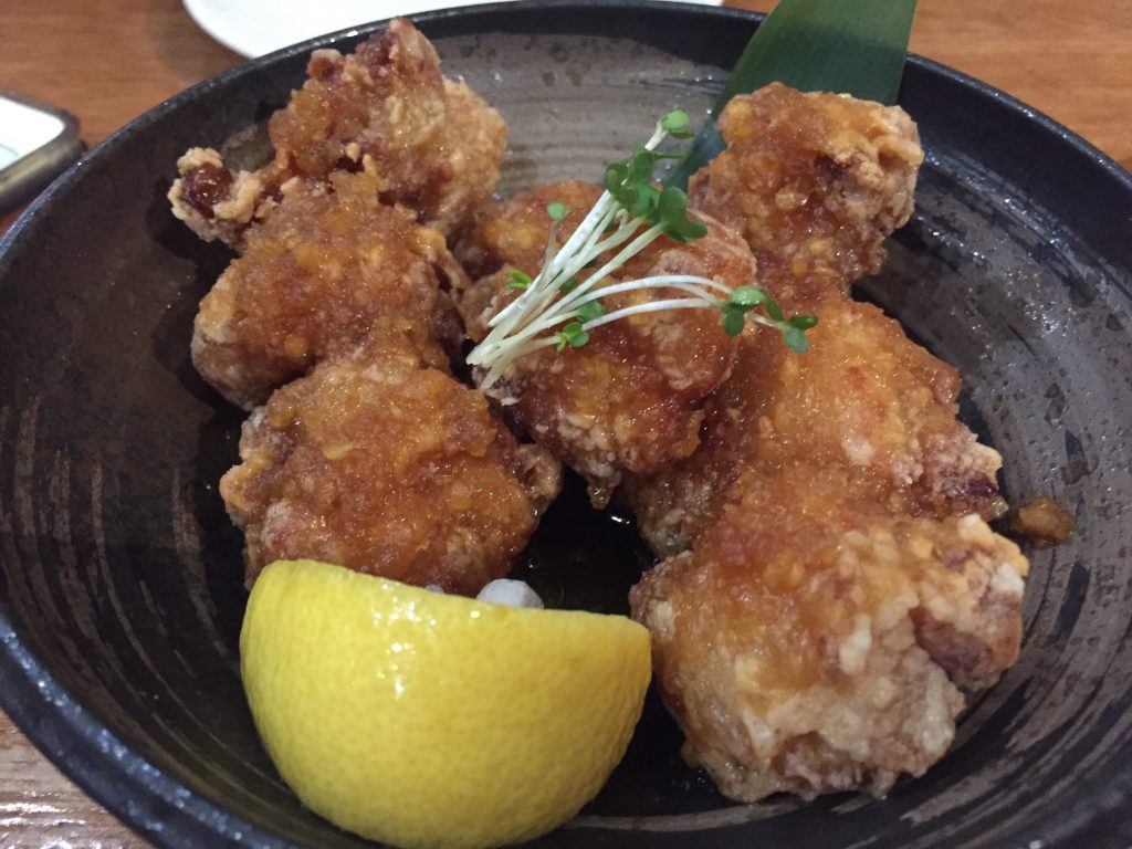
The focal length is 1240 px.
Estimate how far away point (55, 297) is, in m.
0.24
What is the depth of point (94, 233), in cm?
24.6
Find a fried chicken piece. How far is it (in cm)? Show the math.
Position in the image: (828, 635)
Edges: (658, 675), (1022, 587)
Span in the image = sqrt((1022 - 658)**2 + (675 - 587)**2) = 374 px
Actual span ~ 5.8 cm
Distance = focal length * actual span / span in the image = 1240 * 5.8 / 374 = 19.2 cm
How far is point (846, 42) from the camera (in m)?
0.28
